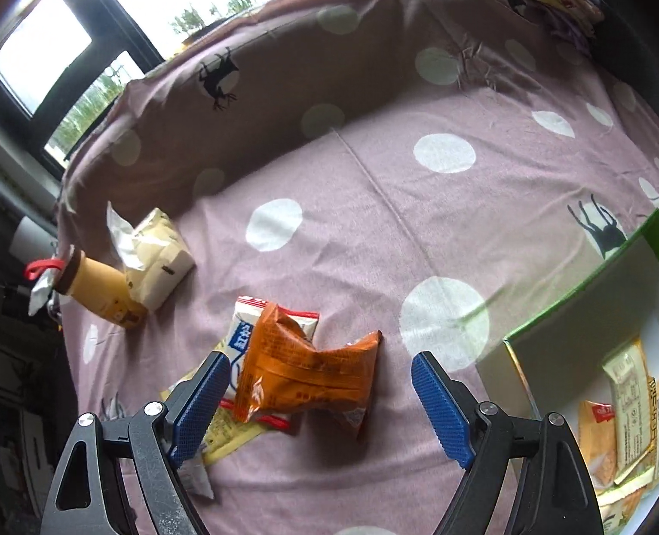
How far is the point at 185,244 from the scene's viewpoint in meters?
0.29

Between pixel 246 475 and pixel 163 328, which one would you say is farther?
pixel 163 328

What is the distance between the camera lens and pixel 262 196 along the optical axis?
30.4 centimetres

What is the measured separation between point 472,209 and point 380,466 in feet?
0.70

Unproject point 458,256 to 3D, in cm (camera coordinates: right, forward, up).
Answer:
(10.1, 19.1, 1.0)

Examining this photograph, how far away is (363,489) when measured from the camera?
0.13 metres

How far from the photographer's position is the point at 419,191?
9.14 inches

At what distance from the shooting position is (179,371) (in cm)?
22.4

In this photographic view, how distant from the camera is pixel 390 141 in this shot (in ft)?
0.92

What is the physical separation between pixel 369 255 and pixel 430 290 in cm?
5.9

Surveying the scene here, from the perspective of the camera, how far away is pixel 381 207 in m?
0.24

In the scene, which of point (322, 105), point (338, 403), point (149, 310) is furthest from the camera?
point (322, 105)

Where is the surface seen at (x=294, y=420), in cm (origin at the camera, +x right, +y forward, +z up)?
(-2.6, 17.1, -11.2)

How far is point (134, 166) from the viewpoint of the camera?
13.09 inches

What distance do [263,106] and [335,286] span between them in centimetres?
29.6

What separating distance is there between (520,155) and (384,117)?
0.18 metres

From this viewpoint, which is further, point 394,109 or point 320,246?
point 394,109

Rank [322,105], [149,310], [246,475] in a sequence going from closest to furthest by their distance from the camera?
[246,475]
[149,310]
[322,105]

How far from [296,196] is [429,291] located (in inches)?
6.86

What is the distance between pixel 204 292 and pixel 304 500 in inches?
8.68

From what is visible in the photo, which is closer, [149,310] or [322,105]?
[149,310]

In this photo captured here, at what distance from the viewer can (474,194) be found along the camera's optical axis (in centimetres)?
21.0

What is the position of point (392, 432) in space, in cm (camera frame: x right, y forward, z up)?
(4.2, 14.7, -10.8)
